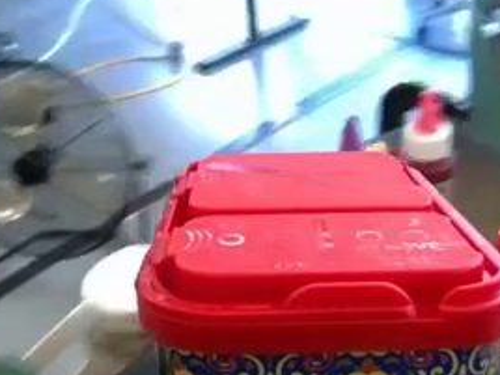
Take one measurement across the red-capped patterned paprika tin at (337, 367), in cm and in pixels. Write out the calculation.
Physical size ≈ 3.9 cm
Edge pixels: (170, 367), (495, 367)
Size in pixels = 495 - 170 = 325 px
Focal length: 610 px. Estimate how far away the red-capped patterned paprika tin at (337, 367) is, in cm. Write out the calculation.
Distance from the camera = focal length * physical size / size in pixels = 610 * 3.9 / 325 = 7.3 cm
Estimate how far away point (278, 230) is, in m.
0.08
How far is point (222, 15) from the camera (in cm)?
332.4
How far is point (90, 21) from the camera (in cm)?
348.1
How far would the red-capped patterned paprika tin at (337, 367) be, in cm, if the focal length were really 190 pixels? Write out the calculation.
Distance from the camera = focal length * physical size / size in pixels = 190 * 3.9 / 325 = 2.3 cm
